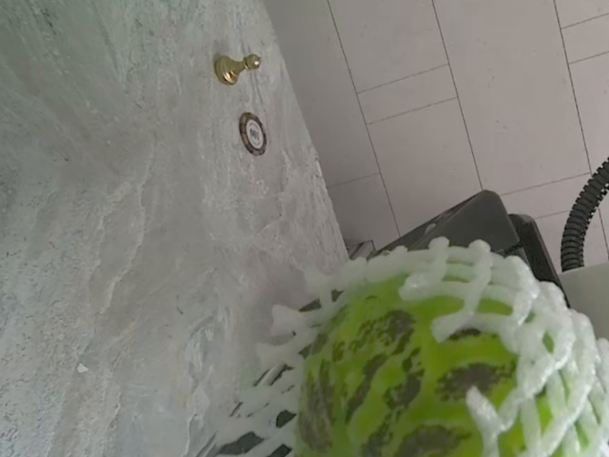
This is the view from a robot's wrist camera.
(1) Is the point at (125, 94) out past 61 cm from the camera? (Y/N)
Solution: N
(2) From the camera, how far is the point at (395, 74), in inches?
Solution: Approximately 27.8 in
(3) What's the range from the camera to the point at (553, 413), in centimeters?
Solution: Approximately 10.7 cm
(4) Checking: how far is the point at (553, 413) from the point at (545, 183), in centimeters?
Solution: Approximately 62.1 cm
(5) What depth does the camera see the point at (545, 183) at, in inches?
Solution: Approximately 26.5 in
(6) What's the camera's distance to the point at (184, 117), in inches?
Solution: Approximately 20.5 in
